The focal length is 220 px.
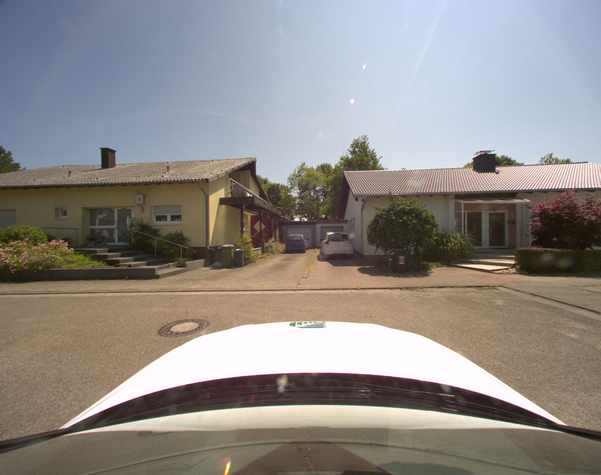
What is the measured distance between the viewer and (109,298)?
555cm

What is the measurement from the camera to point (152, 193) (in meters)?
11.4

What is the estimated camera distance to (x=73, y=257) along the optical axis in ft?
29.0

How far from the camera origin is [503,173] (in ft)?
49.4

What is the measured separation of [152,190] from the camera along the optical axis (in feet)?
37.5

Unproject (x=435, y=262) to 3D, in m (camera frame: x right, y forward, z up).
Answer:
(5.85, 10.09, -1.18)

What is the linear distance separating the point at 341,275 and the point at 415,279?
8.05ft

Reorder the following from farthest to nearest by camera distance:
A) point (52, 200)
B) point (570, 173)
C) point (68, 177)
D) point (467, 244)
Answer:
point (570, 173) > point (68, 177) > point (52, 200) > point (467, 244)

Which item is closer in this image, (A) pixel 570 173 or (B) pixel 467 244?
(B) pixel 467 244

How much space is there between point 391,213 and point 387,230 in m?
0.79

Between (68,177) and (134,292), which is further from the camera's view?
(68,177)

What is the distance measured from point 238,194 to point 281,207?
1509 inches

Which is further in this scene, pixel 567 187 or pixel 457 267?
pixel 567 187

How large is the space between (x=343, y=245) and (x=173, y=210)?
30.1 ft

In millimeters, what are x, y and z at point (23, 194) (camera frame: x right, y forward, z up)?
(-15047, 12053, 2224)

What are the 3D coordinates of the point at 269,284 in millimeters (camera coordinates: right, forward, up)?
(-1082, 6956, -1474)

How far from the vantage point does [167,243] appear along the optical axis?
1082cm

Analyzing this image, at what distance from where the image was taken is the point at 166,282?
7.37m

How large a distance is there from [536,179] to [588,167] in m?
5.74

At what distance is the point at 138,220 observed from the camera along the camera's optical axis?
1151 cm

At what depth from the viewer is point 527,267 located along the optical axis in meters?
8.50

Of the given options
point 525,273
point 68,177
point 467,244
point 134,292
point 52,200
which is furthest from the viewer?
point 68,177

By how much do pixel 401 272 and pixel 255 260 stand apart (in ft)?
24.1
